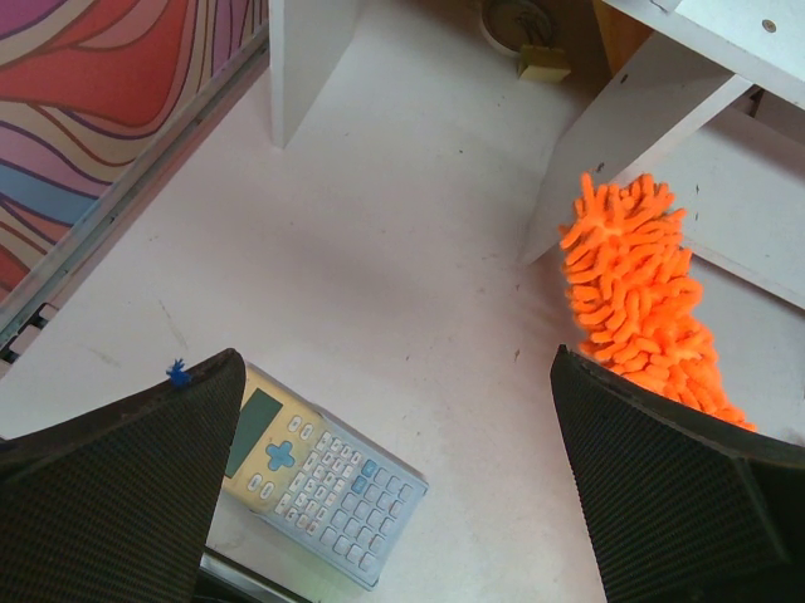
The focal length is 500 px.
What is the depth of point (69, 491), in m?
0.073
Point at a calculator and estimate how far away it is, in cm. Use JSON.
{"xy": [317, 480], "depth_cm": 34.3}
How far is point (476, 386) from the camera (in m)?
0.408
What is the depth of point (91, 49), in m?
0.346
